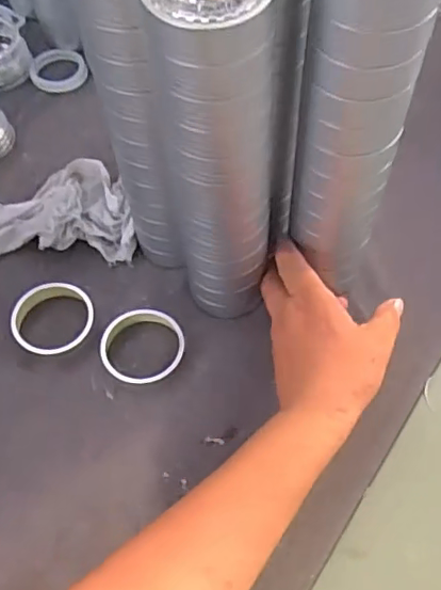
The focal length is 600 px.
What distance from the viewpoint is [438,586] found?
38.7 centimetres

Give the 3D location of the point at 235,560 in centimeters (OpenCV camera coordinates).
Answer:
(0.9, 15.5, 32.6)

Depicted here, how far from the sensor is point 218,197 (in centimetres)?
41.0

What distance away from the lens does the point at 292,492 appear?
0.350 m

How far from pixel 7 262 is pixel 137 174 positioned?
0.159 meters

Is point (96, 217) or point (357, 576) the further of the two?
point (96, 217)

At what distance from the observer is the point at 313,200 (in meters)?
0.431

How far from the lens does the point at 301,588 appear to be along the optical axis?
1.280ft

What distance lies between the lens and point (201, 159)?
15.11 inches

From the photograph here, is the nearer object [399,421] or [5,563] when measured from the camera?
[5,563]

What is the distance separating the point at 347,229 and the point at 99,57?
0.197 m

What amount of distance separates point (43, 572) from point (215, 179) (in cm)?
29.4

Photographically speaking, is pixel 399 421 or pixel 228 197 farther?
pixel 399 421

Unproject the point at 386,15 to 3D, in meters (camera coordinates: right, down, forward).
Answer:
(0.082, -0.133, 0.323)

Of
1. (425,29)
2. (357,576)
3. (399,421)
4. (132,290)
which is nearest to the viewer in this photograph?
(425,29)

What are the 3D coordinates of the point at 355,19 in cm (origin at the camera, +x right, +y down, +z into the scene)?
(6.8, -13.2, 32.7)

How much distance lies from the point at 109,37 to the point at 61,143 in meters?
0.244

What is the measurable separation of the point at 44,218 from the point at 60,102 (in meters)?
0.153

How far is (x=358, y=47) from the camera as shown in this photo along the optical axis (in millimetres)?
340

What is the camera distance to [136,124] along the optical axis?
1.370 ft

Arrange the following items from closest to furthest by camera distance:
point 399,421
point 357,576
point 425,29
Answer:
point 425,29, point 357,576, point 399,421

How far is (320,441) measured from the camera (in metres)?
0.366

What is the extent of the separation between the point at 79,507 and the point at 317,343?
8.37 inches
